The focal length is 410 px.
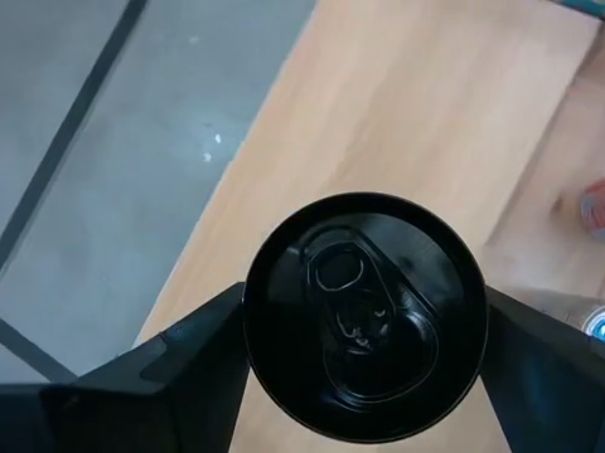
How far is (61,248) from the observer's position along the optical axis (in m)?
1.48

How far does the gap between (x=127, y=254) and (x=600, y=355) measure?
1496mm

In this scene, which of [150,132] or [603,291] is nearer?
[603,291]

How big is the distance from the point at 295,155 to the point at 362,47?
9.6 centimetres

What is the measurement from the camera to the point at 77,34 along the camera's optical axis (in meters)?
1.56

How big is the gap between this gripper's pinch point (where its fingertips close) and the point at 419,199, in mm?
194

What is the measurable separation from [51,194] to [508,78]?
1615mm

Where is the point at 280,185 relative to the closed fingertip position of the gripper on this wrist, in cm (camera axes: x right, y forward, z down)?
(-3.2, 20.1, -5.1)

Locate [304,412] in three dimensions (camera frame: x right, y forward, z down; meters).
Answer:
(0.001, 0.093, 0.043)

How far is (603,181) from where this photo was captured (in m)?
0.36

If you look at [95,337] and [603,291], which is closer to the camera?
[603,291]

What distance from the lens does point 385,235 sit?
10.2 cm

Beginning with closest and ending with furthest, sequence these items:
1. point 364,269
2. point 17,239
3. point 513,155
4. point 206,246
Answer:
point 364,269, point 513,155, point 206,246, point 17,239

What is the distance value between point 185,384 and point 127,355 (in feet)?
0.04

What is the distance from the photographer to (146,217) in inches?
55.64

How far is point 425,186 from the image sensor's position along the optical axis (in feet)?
0.94

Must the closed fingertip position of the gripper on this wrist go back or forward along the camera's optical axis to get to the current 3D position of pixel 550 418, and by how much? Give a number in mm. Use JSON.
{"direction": "back", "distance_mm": 40}

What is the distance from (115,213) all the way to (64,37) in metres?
0.72

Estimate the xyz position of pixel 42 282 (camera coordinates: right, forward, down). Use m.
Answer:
(-0.918, 1.480, 0.199)

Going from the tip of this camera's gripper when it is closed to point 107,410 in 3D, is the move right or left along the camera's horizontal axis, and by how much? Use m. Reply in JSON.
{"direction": "left", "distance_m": 0.037}

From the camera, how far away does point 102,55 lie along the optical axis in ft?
5.01

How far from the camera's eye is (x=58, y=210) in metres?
1.50

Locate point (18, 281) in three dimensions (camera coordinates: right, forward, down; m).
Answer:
(-1.015, 1.502, 0.197)

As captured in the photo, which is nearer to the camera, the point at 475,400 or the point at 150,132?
the point at 475,400

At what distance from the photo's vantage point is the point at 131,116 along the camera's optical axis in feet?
4.82

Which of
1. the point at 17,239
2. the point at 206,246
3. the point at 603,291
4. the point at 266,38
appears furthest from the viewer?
the point at 17,239

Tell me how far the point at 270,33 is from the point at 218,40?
7.34 inches
